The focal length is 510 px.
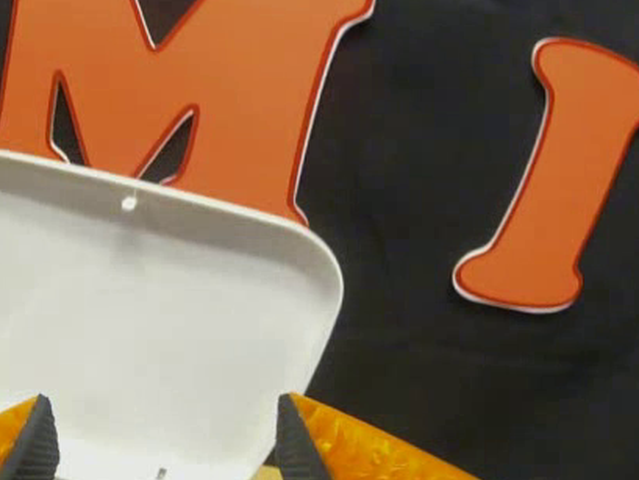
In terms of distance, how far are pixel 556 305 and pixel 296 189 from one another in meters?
0.318

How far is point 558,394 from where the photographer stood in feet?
1.808

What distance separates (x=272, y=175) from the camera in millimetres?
431

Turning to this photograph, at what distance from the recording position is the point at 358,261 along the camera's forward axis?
1.549 ft

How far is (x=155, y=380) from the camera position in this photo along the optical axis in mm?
225

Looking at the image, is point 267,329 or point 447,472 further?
point 267,329

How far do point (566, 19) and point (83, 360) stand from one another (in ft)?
1.560

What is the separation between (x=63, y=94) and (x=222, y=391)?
344 millimetres

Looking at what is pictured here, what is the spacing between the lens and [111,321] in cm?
21.4

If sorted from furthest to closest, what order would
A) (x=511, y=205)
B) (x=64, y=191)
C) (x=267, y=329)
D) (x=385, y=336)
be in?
(x=385, y=336)
(x=511, y=205)
(x=267, y=329)
(x=64, y=191)

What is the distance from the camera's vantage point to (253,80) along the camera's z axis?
1.290 ft

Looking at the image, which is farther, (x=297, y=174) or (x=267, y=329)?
(x=297, y=174)

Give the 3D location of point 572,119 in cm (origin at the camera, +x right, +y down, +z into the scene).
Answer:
(24.4, -11.2, 40.7)

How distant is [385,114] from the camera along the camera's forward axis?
41.1 cm

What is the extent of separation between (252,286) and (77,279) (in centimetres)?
8.0

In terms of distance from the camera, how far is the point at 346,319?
19.76 inches

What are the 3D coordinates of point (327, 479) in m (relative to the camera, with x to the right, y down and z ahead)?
(0.006, 0.063, 0.106)

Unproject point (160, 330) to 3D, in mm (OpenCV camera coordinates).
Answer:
(-70, 48, 215)

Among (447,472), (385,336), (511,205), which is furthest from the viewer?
(385,336)

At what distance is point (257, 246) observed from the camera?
0.200m

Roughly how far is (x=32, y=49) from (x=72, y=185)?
0.302 meters

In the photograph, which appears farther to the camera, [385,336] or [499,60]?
[385,336]

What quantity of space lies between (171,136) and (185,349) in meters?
0.261
